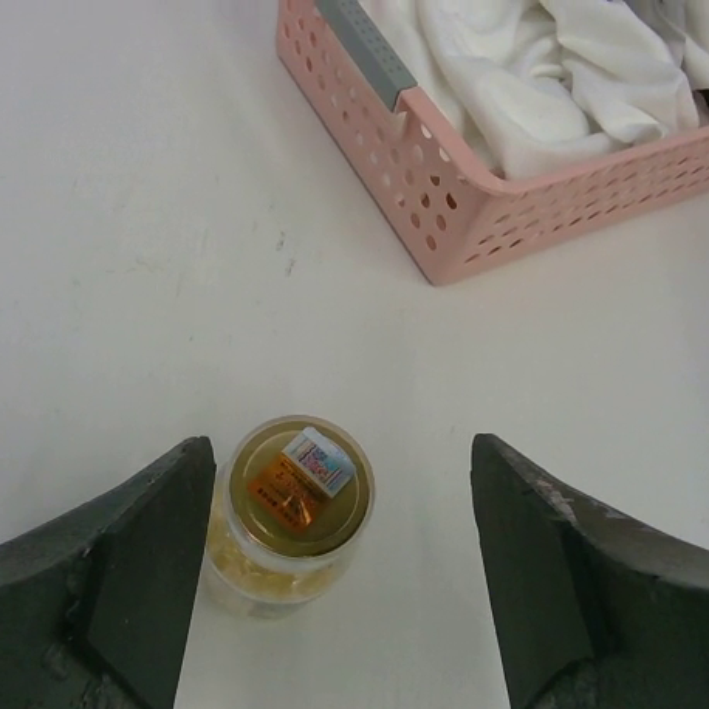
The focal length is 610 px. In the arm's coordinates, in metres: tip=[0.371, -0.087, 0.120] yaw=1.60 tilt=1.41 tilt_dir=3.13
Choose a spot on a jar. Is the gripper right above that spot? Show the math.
Jar: pixel (267, 565)
Spot straight below the gripper: (333, 459)
Gap right in the picture: about -0.014 m
Gap up in the picture: about -0.025 m
Picture right, in the arm's axes = (cos(yaw), sin(yaw)) = (cos(1.60), sin(1.60)) = (-0.029, 1.000)
Picture up, in the arm's axes = (-sin(yaw), cos(yaw)) = (-1.000, -0.029)
Move = gap right * picture right + gap up * picture up = -0.014 * (-0.029, 1.000) + (-0.025) * (-1.000, -0.029) = (0.025, -0.013) m
Goal = tip + move = (0.371, -0.087) + (0.025, -0.013) = (0.396, -0.100) m
Distance to move = sqrt(0.025^2 + (-0.013)^2) = 0.028 m
Lined up (within 0.02 m)? 0.028 >= 0.02, so no
